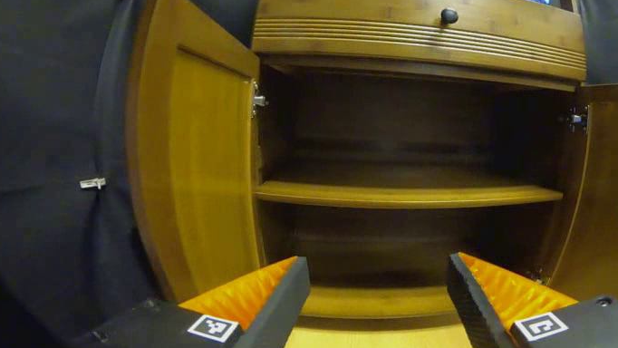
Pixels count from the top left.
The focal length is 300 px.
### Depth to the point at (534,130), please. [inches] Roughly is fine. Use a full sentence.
The range from the camera to the point at (534,130) is 18 in.

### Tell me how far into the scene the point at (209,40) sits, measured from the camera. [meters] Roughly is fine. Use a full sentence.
The range from the camera to the point at (209,40) is 0.20 m.

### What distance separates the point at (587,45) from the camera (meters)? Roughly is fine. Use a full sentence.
In camera coordinates, the point at (587,45) has a depth of 0.65 m.

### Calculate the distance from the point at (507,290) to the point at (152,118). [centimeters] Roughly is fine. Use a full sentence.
The distance from the point at (507,290) to the point at (152,118) is 20 cm.

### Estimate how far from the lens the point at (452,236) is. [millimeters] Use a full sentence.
In camera coordinates, the point at (452,236) has a depth of 776 mm.

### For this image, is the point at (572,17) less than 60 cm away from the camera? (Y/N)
Y

